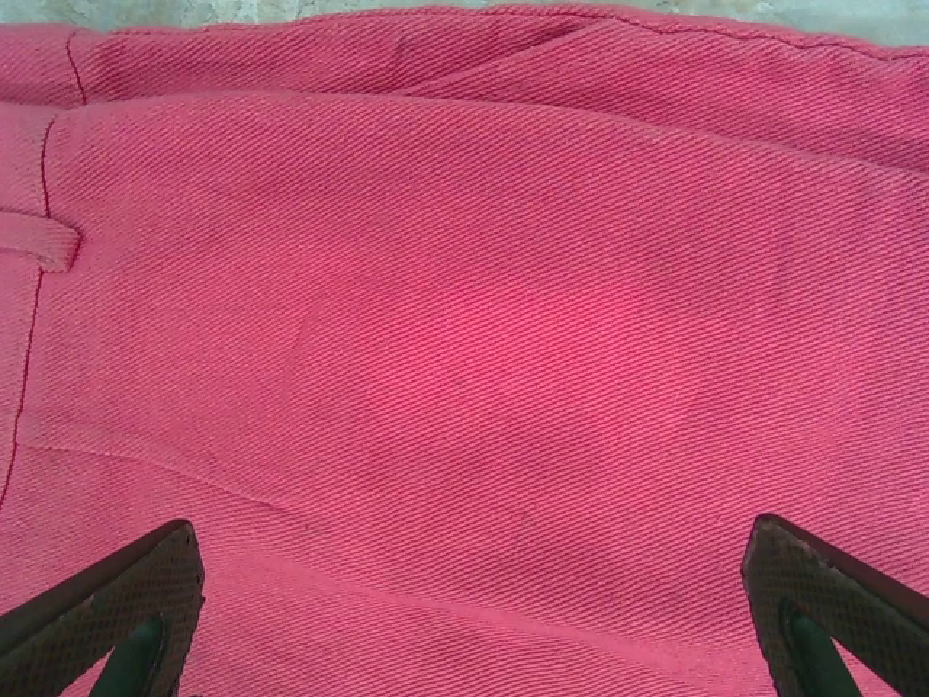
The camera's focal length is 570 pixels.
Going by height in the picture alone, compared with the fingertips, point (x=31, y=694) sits lower.
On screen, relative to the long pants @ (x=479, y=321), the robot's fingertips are lower.
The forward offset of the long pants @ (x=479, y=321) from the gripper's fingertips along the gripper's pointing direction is 3 inches.
